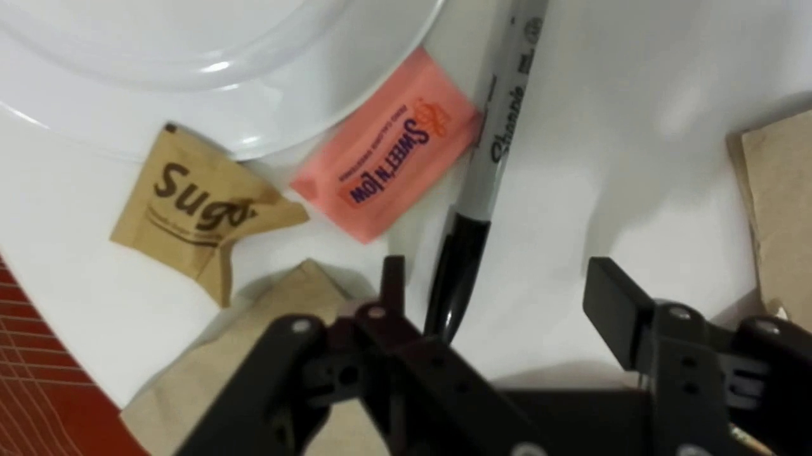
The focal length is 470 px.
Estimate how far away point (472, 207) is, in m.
0.15
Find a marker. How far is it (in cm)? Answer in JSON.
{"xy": [488, 168], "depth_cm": 15.0}
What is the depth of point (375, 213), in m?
0.16
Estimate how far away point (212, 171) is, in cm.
14.5
